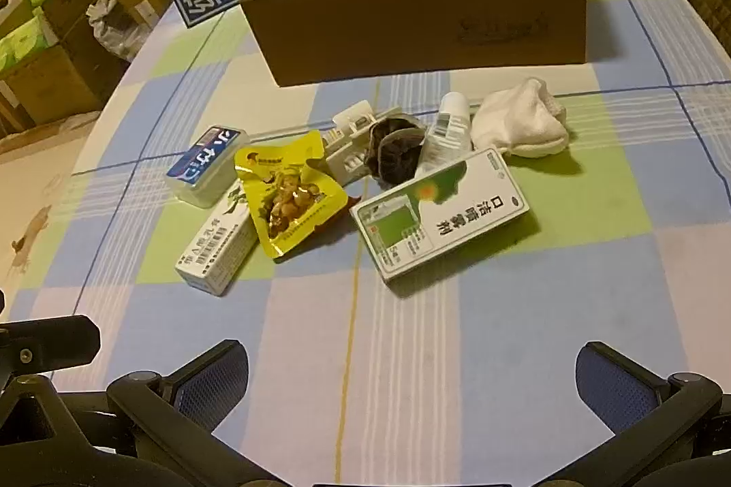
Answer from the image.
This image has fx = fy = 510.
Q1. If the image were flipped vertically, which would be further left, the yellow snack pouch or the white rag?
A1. the yellow snack pouch

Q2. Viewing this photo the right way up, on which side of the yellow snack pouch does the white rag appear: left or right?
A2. right

